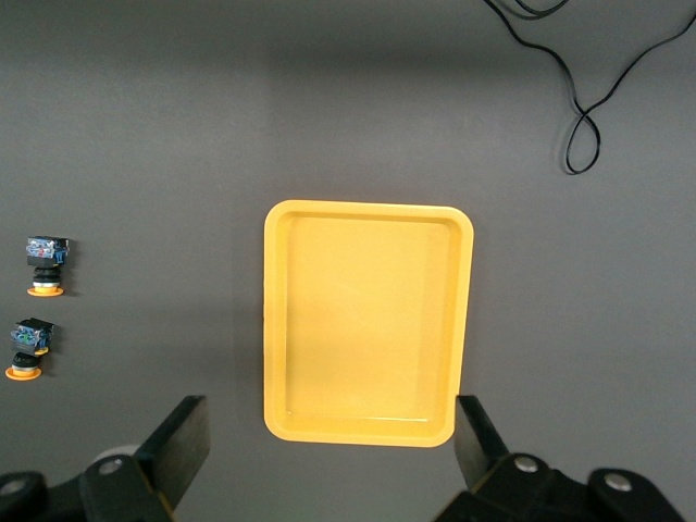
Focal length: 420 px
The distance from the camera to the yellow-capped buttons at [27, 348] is 0.570m.
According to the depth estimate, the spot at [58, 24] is 0.524m from the camera.
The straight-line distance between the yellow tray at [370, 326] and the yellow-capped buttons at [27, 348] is 0.469m.
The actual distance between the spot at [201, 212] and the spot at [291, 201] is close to 0.131m.
